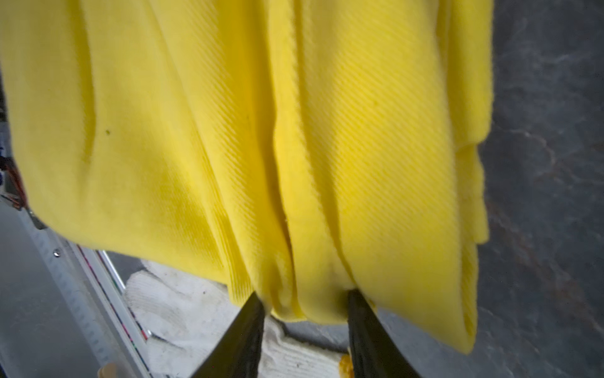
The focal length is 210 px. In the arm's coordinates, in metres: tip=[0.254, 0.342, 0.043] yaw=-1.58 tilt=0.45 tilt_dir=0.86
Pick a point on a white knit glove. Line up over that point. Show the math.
White knit glove: at (179, 305)
Where the gripper would land: (303, 306)
Offset right in the picture ≈ -0.116 m
Offset up in the picture ≈ -0.052 m
Picture right, in the arm's axes = (cos(yaw), sin(yaw)) = (cos(-1.58), sin(-1.58)) = (-0.009, -1.000)
Picture up, in the arm's axes = (-sin(yaw), cos(yaw)) = (1.000, -0.009)
Move = offset right × picture right + offset up × picture up = -0.116 × (-0.009, -1.000) + (-0.052) × (1.000, -0.009) = (-0.051, 0.116) m
Target = tip + move = (0.254, 0.342) + (-0.051, 0.116) = (0.203, 0.458) m
Distance to move = √((-0.051)² + 0.116²) = 0.127 m
Lined up before moving (within 0.02 m)? 0.127 ≥ 0.02, so no
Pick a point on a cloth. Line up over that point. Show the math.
Cloth: at (175, 103)
Where the gripper would land: (303, 306)
Offset right in the picture ≈ -0.041 m
Offset up in the picture ≈ 0.080 m
Picture right, in the arm's axes = (cos(yaw), sin(yaw)) = (cos(-1.58), sin(-1.58)) = (-0.009, -1.000)
Picture up, in the arm's axes = (-sin(yaw), cos(yaw)) = (1.000, -0.009)
Move = offset right × picture right + offset up × picture up = -0.041 × (-0.009, -1.000) + 0.080 × (1.000, -0.009) = (0.080, 0.040) m
Target = tip + move = (0.254, 0.342) + (0.080, 0.040) = (0.334, 0.382) m
Distance to move = √(0.080² + 0.040²) = 0.089 m
Lined up before moving (within 0.02 m)? 0.089 ≥ 0.02, so no
